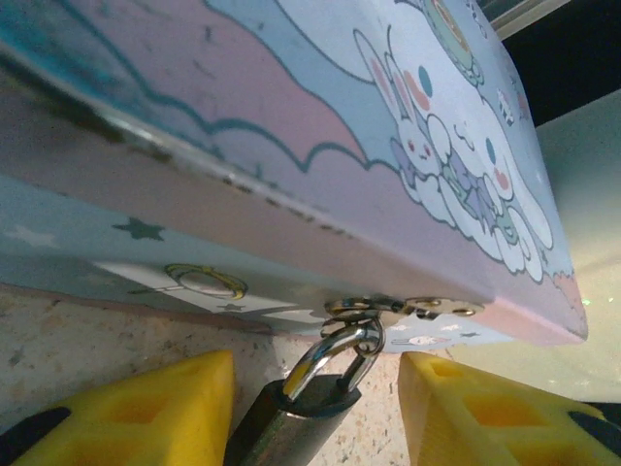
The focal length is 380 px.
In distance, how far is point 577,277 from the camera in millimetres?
148

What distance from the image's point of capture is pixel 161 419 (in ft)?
0.202

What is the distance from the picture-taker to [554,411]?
0.062 m

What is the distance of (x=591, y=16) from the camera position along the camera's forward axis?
0.345 meters

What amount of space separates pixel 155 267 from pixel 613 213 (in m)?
0.156

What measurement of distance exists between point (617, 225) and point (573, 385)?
9.0cm

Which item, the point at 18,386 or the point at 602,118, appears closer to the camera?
the point at 18,386

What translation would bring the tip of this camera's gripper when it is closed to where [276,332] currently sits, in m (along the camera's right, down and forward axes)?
(-0.012, -0.002, 0.029)

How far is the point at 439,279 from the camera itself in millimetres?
61

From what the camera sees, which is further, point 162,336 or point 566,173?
point 566,173

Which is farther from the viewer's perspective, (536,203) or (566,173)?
(566,173)

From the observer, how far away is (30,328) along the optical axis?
0.257 ft

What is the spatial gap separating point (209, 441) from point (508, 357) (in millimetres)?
168

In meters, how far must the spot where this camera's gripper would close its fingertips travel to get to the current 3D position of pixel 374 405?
0.071

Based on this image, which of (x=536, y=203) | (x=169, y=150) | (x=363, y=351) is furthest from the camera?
(x=536, y=203)

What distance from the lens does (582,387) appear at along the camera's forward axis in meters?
0.179

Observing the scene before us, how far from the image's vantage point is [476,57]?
0.386 ft

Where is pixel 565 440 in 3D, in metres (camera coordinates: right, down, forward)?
(0.038, 0.031, 0.056)

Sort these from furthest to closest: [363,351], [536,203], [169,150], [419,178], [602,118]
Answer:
[602,118]
[536,203]
[363,351]
[419,178]
[169,150]

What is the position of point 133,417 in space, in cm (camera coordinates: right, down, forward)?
(-3.3, 3.5, 7.1)

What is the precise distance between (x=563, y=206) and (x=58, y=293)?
0.171 m

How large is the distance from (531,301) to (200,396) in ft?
0.250

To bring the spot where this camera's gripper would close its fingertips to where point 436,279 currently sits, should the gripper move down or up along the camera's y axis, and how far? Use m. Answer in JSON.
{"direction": "up", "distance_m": 0.027}

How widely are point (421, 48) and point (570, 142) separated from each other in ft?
0.435

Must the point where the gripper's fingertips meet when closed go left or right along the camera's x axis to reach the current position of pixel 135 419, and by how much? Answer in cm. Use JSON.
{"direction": "left", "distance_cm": 3.4}

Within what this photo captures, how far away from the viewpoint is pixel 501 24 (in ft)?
1.253

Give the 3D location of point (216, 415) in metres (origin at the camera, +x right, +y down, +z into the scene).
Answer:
(-0.019, 0.038, 0.078)
